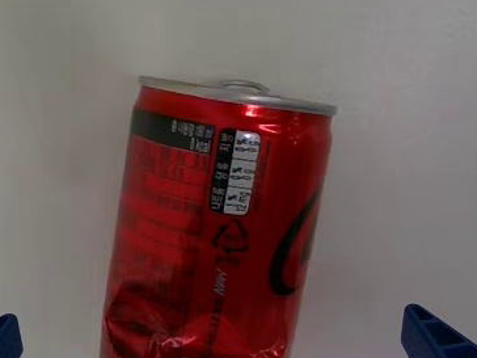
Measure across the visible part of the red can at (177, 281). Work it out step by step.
Actual size ≈ 5.1 cm
Edge pixels: (109, 271), (301, 301)
Apparent size = √((301 − 109)² + (301 − 271)²) = 194 px
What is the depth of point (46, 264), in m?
0.17
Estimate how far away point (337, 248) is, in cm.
16.7
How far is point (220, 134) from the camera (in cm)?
11.2
